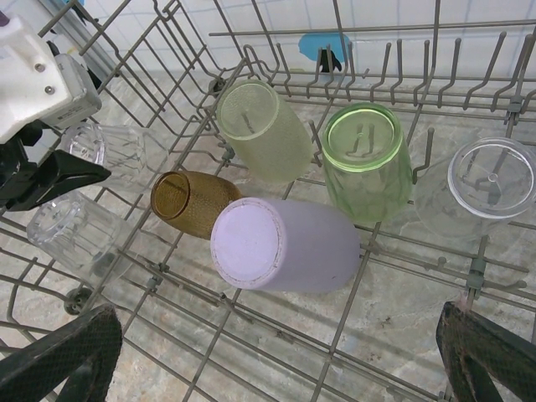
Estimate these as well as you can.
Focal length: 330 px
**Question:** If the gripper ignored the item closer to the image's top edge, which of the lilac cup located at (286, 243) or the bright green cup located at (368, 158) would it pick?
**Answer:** The lilac cup

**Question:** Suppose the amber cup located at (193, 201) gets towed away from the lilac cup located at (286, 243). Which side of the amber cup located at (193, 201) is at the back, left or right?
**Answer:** Right

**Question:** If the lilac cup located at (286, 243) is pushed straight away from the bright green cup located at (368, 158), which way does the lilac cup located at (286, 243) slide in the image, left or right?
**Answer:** Left

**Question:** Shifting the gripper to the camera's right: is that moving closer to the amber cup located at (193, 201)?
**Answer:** No

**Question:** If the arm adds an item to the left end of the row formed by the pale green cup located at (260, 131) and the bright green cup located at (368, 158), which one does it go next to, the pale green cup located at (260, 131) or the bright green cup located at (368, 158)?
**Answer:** The pale green cup

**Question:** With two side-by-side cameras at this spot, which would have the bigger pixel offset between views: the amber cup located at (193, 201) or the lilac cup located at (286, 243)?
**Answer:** The lilac cup

